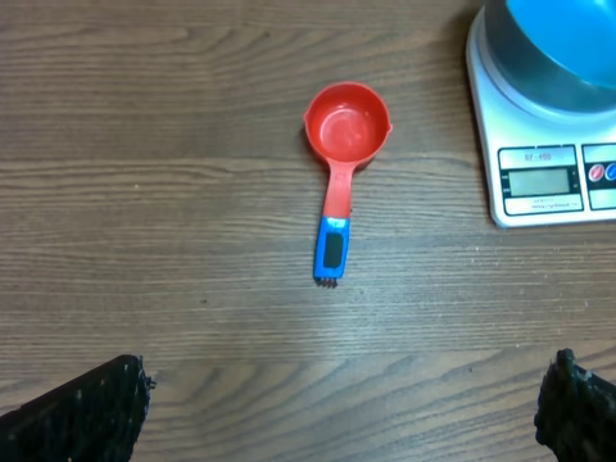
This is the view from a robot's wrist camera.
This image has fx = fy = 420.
Tell me the gap between the fingertips and the scoop at (347, 113). Answer in mm. Answer in JSON. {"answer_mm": 275}
what's the side-to-side gap from the fingers to the white scale at (575, 167)
Answer in mm. Answer in JSON. Use signs: + is right. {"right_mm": 183}
How far must the jaws travel forward to reach the level of the white scale at (575, 167) in mm? Answer in JSON. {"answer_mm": 256}
